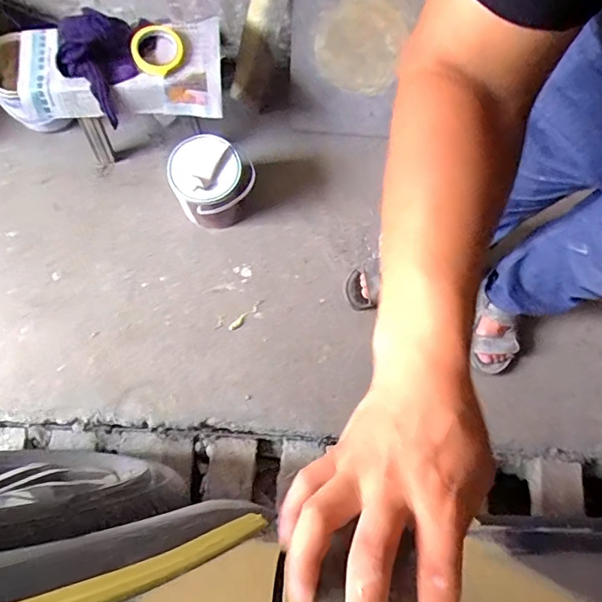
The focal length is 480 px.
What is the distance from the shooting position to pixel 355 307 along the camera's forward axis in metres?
1.103

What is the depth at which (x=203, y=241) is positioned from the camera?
3.787 feet

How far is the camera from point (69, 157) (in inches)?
44.92

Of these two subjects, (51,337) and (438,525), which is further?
(51,337)

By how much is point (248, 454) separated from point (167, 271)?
18.42 inches

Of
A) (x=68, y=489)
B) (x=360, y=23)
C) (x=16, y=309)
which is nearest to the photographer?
(x=68, y=489)

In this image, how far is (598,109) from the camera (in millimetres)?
476

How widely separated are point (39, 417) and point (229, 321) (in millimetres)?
475

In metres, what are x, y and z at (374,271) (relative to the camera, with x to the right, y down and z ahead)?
(0.169, -0.068, 1.100)

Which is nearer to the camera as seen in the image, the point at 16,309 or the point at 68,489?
the point at 68,489

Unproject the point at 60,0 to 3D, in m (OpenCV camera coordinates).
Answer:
(-0.539, -0.673, 1.070)

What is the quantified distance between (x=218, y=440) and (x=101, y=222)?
58.6 centimetres

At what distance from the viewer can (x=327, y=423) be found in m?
1.070

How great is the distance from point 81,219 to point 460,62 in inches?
42.00

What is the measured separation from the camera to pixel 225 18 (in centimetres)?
106.1

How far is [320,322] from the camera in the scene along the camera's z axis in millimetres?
1106

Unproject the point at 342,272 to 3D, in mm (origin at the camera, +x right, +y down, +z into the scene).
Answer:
(97, -68, 1123)

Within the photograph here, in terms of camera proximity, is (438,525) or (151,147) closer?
(438,525)

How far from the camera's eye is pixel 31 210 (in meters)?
1.136

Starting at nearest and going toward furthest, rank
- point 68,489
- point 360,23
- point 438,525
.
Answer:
point 438,525
point 68,489
point 360,23

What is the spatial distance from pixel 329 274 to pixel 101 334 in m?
0.545

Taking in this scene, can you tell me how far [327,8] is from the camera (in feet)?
3.067

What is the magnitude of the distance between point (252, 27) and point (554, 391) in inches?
42.45
